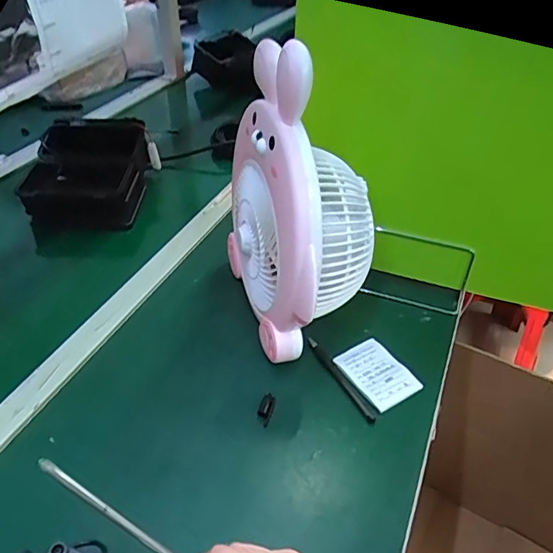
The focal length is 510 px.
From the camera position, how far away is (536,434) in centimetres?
96.7

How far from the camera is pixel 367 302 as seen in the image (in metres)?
0.705

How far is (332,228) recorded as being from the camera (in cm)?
53.2

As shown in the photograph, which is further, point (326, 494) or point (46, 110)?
point (46, 110)

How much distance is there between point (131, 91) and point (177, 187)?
452mm

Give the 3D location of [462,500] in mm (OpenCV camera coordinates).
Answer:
(417, 503, 1145)

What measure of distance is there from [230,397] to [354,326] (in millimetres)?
194

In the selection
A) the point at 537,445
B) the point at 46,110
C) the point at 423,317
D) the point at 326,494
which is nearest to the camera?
the point at 326,494

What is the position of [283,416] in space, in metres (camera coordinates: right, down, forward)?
(0.008, 0.154, 0.562)

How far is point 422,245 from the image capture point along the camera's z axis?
2.222ft

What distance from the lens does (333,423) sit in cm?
55.1

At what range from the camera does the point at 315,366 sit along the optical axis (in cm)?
61.4

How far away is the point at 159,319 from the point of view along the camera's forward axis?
668mm

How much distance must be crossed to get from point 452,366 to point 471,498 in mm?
377

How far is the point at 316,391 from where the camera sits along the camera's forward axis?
0.587 metres

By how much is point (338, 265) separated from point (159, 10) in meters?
1.097

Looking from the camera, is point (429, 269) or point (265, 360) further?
point (429, 269)

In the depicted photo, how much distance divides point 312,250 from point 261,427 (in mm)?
205

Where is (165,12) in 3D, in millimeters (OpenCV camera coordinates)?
(-287, -682, 1319)

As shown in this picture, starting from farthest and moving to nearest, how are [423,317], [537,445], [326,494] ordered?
[537,445] → [423,317] → [326,494]

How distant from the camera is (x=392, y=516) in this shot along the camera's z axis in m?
0.477

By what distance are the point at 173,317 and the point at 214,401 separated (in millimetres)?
147

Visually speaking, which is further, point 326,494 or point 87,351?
point 87,351
